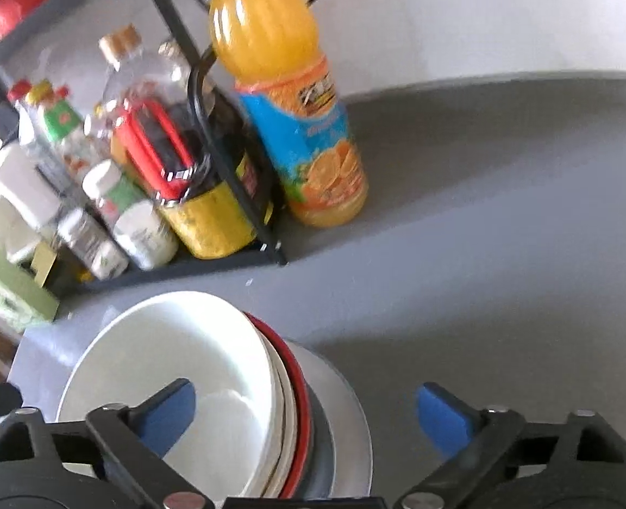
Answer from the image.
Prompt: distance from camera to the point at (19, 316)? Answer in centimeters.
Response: 45.5 centimeters from the camera.

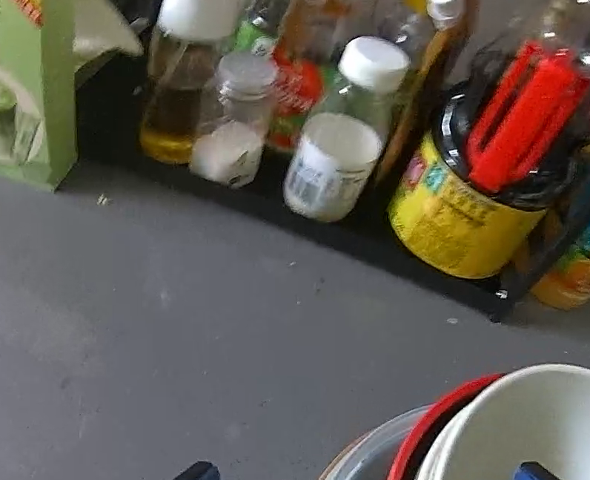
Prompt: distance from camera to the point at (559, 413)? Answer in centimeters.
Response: 22.3 centimeters from the camera.

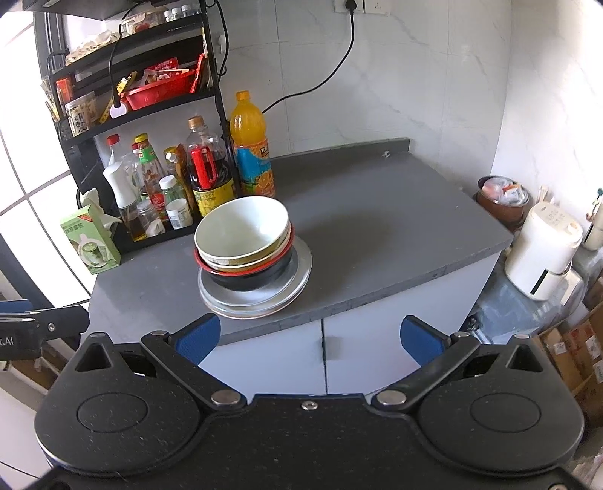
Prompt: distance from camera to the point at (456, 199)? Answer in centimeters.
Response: 67.0 centimeters from the camera.

